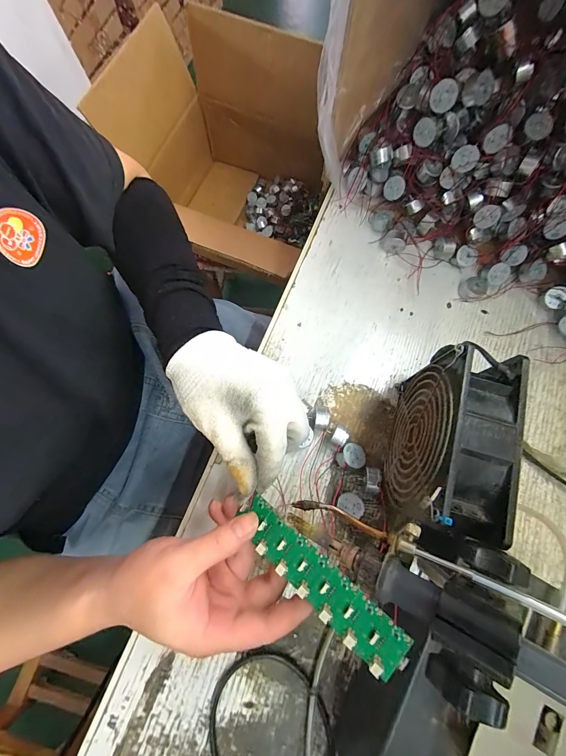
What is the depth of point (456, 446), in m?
0.216
